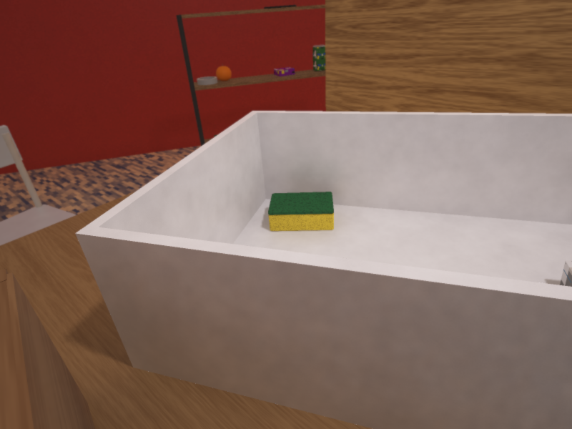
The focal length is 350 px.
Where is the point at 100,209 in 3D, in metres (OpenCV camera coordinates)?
(-0.368, -0.009, 0.697)

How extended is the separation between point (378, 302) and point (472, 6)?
35.25 inches

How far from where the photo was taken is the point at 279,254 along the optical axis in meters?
0.246

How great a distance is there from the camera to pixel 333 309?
248 mm

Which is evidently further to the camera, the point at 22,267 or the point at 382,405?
the point at 22,267

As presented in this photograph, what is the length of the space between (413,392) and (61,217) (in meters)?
1.732

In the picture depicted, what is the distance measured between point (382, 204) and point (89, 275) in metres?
0.482

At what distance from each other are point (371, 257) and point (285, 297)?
280 millimetres

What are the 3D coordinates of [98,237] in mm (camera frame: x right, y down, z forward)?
(-151, 18, 283)

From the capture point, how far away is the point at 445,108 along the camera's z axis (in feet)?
3.163

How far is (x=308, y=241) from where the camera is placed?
55.1 centimetres

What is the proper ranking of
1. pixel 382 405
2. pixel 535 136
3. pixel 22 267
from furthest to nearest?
pixel 22 267 > pixel 535 136 > pixel 382 405

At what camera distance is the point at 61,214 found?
1.609m

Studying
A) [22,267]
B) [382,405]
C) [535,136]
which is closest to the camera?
[382,405]

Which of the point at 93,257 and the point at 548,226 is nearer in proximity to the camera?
the point at 93,257

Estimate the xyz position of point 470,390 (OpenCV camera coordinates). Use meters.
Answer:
(0.130, 0.124, 0.248)

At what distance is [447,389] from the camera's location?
254 millimetres

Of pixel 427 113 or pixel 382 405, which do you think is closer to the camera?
pixel 382 405

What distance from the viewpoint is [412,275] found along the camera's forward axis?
0.716 feet

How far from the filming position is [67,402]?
0.825 feet

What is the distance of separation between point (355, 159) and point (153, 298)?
40.8 cm

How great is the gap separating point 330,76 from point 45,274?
97.5cm

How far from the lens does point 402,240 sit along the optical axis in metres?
0.537
